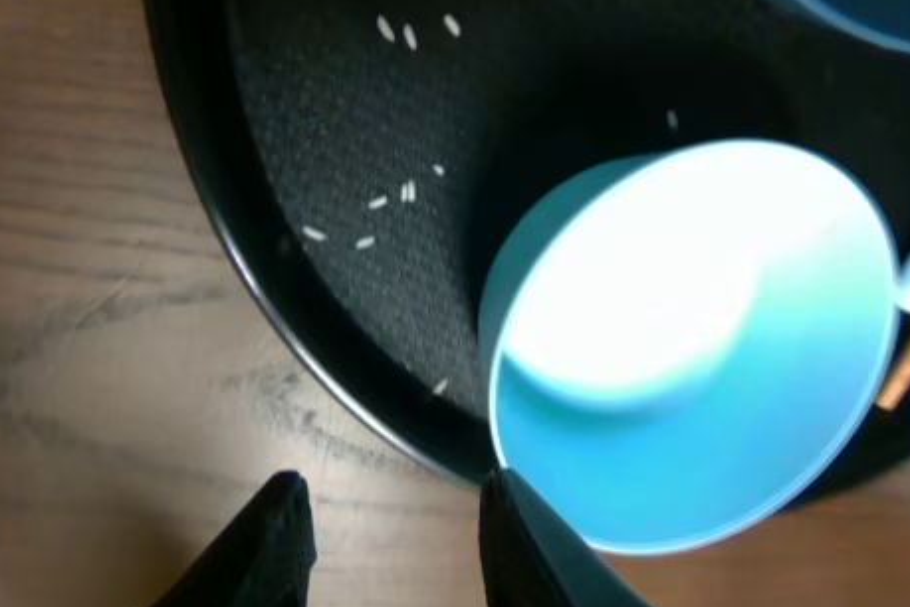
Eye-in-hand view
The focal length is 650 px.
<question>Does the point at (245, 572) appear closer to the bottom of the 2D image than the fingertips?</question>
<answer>yes</answer>
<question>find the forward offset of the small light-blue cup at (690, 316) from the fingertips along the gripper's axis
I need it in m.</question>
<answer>0.121 metres</answer>
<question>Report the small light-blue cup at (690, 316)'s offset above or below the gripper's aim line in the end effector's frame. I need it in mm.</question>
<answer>37 millimetres down</answer>
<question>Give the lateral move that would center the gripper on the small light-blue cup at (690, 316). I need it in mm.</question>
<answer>101 millimetres right</answer>
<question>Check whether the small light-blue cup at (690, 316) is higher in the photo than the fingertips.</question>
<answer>yes</answer>
